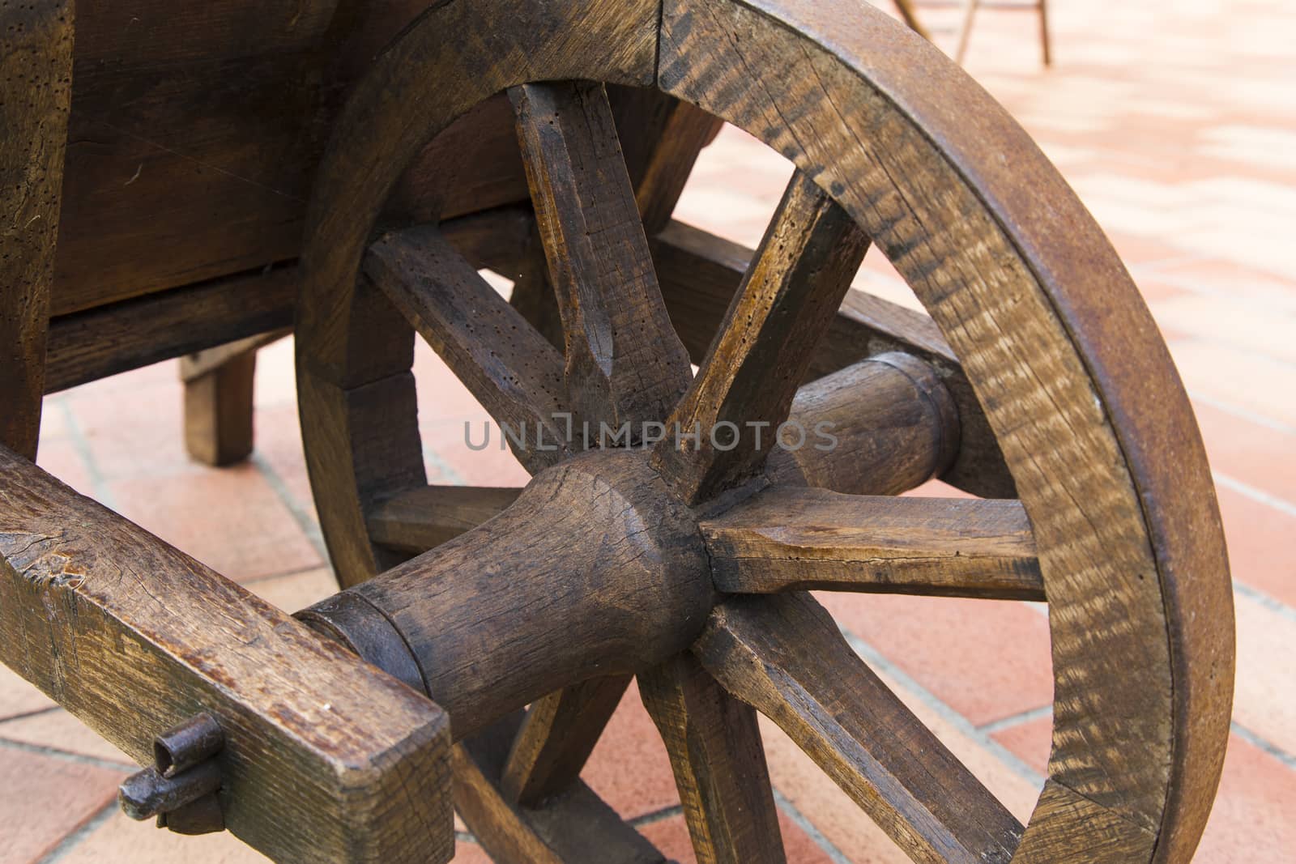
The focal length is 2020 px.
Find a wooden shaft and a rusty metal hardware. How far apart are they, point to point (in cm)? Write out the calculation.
Wooden shaft: at (609, 556), depth ≈ 94.0 cm
Rusty metal hardware: at (181, 780), depth ≈ 78.7 cm
Offset in the image plane ≈ 18.2 cm
Depth offset = 94.0 − 78.7 = 15.3 cm
Total distance = √(offset in the image plane² + depth offset²) = √(18.2² + 15.3²) = 23.8 cm
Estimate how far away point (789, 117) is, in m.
0.826
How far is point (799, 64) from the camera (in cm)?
81.6
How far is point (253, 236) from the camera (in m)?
1.126
